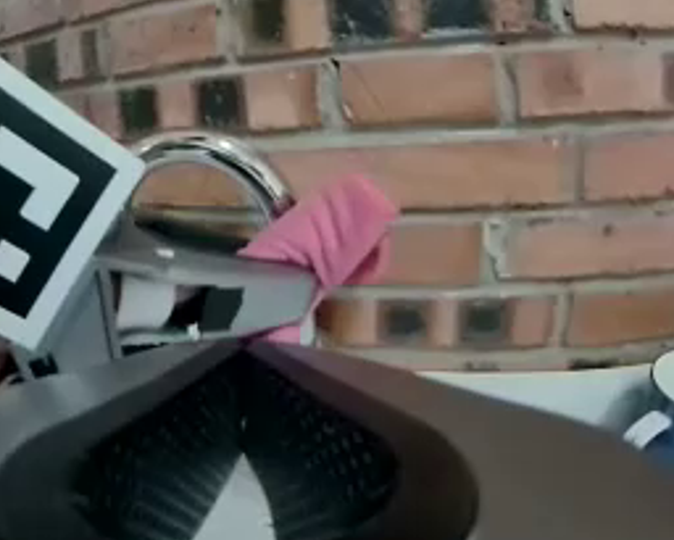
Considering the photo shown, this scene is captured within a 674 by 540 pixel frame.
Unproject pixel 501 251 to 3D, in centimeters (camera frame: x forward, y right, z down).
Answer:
(30.8, 12.5, -1.0)

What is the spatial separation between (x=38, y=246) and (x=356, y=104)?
0.781ft

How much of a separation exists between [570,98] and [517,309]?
163mm

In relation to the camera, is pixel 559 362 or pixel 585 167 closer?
pixel 585 167

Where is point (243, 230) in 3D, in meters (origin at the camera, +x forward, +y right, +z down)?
(0.327, -0.077, -0.031)

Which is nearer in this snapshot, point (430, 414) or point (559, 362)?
point (430, 414)

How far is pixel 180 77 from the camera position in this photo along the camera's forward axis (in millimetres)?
277

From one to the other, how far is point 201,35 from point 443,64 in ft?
0.61

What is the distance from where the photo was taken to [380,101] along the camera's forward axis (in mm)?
270

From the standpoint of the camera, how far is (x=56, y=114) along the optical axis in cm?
8.1

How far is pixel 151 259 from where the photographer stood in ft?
0.39

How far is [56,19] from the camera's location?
10.28 inches

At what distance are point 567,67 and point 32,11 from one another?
1.565 feet

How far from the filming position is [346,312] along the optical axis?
34.7 centimetres

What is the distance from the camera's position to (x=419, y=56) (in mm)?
253

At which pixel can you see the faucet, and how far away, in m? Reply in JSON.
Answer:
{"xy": [233, 156], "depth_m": 0.216}

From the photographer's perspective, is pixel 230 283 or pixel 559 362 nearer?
pixel 230 283

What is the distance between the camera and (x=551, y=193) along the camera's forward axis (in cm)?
28.4

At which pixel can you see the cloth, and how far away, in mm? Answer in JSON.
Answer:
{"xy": [325, 227], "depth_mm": 207}
